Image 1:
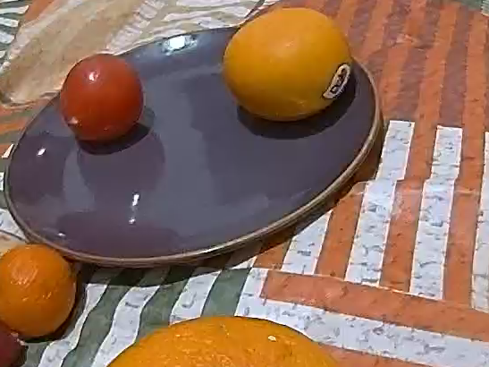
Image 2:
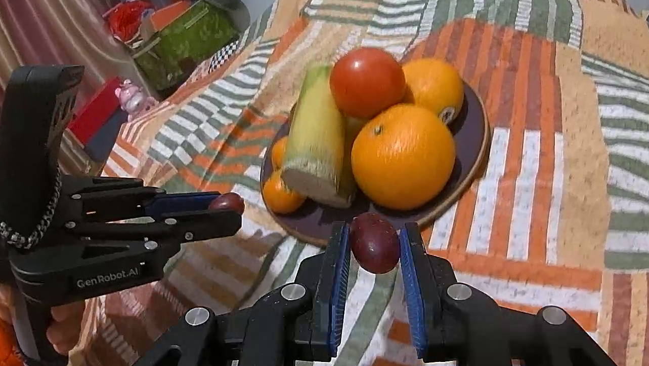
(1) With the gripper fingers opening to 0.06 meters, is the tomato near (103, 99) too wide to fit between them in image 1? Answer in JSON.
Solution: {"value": false}
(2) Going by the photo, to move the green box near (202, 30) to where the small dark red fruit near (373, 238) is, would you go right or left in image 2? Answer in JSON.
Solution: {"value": "right"}
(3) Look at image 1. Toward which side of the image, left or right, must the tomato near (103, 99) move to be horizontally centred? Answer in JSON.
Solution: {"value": "right"}
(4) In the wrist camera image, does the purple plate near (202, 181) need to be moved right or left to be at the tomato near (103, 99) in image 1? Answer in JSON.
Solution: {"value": "left"}
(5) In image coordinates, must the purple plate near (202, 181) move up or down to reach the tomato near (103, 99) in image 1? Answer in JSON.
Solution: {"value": "up"}
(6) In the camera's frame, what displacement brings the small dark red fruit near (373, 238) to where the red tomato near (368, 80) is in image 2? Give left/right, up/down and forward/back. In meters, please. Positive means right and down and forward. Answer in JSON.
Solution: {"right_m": -0.003, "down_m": -0.077, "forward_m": 0.074}
